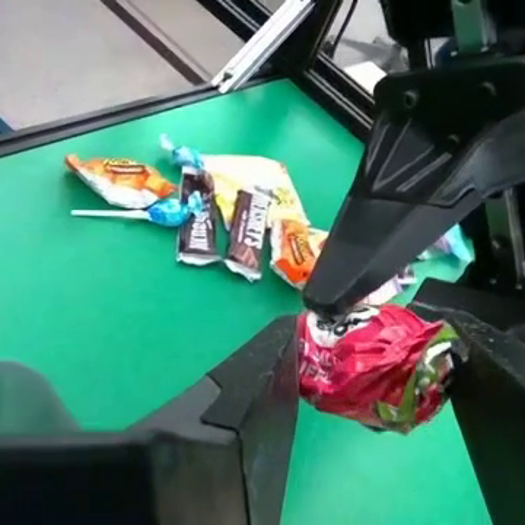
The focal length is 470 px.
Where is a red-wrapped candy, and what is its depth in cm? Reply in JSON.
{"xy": [369, 363], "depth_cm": 9.4}
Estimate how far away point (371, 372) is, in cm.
9.3
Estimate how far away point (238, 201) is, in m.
0.38
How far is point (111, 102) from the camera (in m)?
1.58
